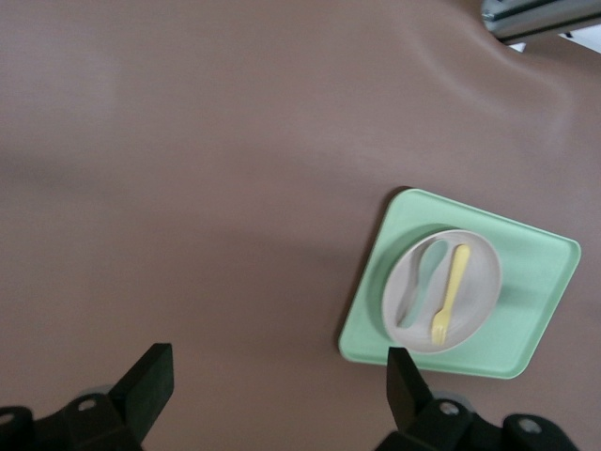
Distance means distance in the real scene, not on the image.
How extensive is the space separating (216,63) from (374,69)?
0.185 metres

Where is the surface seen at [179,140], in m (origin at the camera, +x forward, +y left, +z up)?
(0.399, 0.136, 0.098)

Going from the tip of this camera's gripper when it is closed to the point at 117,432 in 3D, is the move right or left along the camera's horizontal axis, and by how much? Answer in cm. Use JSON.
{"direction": "left", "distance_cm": 3.5}

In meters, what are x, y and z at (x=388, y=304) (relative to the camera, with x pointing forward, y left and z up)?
(0.515, -0.120, -0.107)

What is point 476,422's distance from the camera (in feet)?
0.342

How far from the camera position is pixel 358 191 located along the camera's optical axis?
0.472 meters

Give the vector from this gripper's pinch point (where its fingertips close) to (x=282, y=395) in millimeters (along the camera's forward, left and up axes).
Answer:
(360, 20, -177)

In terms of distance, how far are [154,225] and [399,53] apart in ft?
1.164

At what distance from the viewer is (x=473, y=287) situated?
0.557 metres

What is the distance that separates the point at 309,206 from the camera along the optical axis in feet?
1.507

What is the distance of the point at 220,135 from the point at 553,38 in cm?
46.5

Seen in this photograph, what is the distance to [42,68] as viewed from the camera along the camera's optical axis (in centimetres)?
34.8

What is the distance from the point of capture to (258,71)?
40.1 cm

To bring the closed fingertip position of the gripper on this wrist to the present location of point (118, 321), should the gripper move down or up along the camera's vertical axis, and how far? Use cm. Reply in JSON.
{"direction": "down", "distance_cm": 4.8}

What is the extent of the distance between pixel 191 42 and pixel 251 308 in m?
0.317

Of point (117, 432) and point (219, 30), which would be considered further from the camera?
point (219, 30)

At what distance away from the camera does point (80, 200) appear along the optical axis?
388mm

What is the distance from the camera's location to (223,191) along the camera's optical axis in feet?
1.398

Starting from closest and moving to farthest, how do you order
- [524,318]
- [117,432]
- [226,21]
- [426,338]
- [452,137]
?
1. [117,432]
2. [226,21]
3. [452,137]
4. [426,338]
5. [524,318]

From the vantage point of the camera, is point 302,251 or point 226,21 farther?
point 302,251

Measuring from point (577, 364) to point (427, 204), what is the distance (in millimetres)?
490

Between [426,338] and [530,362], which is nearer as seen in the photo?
[426,338]

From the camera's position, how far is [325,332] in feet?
1.691

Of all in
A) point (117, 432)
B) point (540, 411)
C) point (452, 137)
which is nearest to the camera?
point (117, 432)

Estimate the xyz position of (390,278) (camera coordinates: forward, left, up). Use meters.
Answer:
(0.499, -0.119, -0.067)

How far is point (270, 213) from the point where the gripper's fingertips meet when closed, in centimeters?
29.7

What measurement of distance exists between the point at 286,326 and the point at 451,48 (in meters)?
0.417
